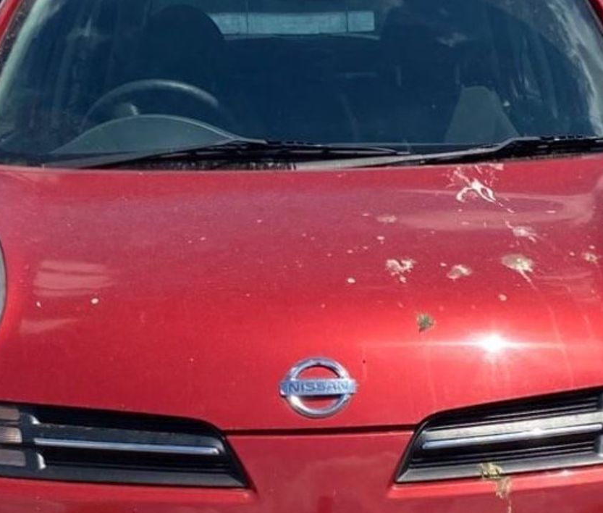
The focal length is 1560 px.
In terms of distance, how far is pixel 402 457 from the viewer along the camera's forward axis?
2405mm

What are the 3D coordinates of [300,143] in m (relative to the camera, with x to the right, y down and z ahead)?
(0.00, -0.24, 3.30)

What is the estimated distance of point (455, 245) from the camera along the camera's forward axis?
276 cm

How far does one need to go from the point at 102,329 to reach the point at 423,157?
0.93 m

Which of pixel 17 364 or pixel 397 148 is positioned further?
pixel 397 148

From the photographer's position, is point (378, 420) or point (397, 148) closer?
point (378, 420)

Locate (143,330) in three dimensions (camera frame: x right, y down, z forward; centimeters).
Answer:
(-26, 12, 256)

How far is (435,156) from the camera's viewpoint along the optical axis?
3.23 meters

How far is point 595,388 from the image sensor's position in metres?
2.49

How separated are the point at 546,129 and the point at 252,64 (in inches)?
27.3

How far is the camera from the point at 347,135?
3336 millimetres

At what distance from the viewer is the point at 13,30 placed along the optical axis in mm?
3775

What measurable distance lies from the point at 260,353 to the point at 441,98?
3.86 ft

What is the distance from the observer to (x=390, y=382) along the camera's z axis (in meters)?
2.46

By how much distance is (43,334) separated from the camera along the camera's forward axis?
2.60 m

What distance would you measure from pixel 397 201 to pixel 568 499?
76cm

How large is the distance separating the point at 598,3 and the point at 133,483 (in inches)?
77.5

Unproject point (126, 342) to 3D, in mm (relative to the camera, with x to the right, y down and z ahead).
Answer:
(-285, 140, 2546)

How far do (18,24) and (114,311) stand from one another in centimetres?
140

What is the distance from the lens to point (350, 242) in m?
2.76

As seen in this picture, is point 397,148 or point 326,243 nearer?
point 326,243
